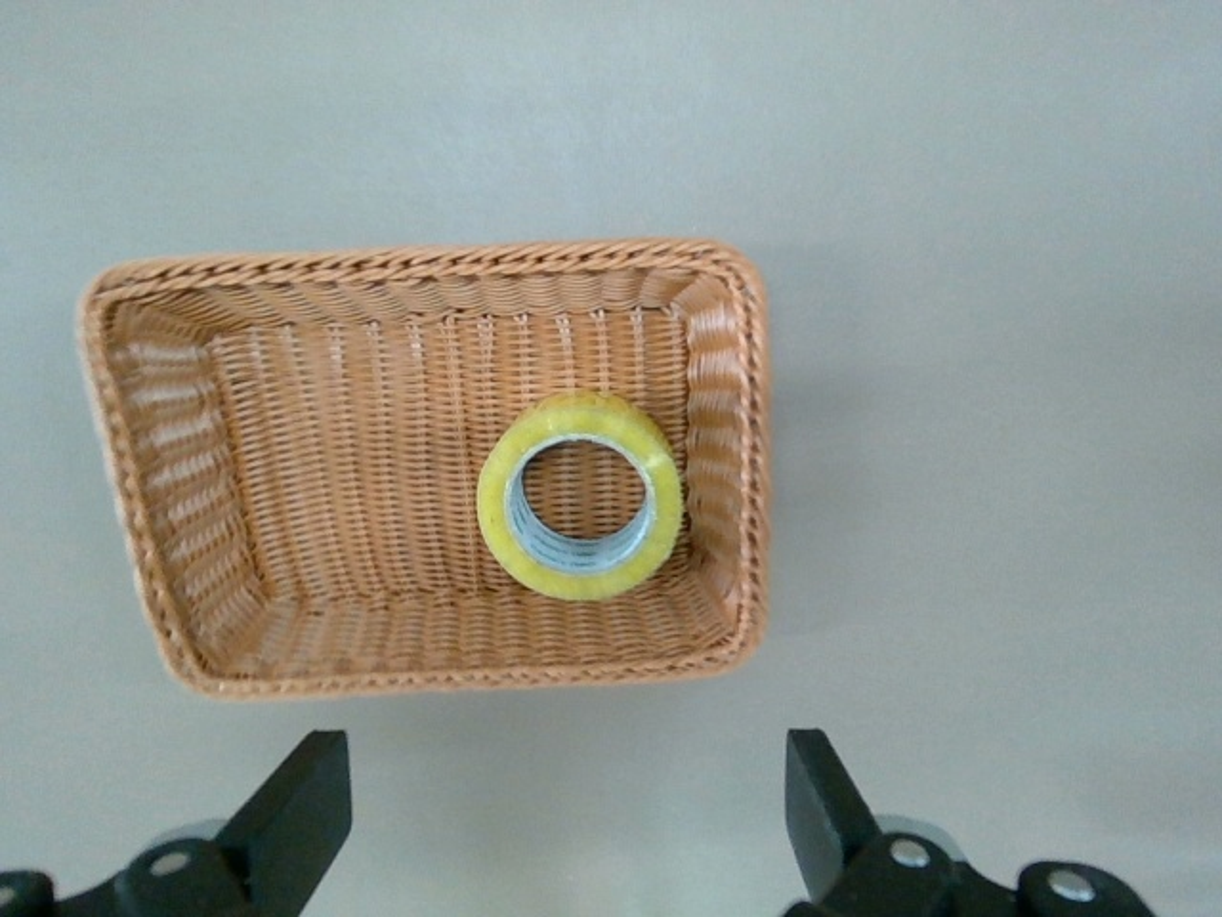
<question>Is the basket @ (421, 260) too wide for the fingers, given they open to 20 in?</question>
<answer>No.</answer>
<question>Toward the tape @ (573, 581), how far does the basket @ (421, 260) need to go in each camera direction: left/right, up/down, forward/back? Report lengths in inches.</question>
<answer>Right by 2.8 in, down by 6.4 in, forward by 2.1 in.</answer>
